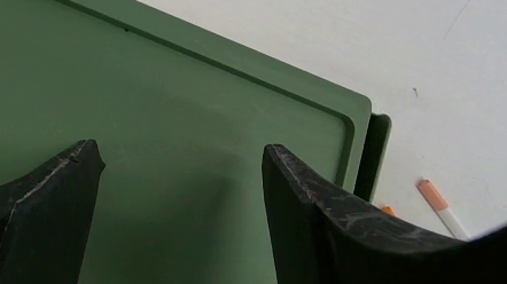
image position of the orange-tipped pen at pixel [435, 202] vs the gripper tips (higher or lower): Lower
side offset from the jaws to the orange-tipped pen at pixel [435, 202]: Right by 0.238 m
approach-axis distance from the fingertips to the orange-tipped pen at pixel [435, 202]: 0.120 m
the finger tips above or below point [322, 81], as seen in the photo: Below
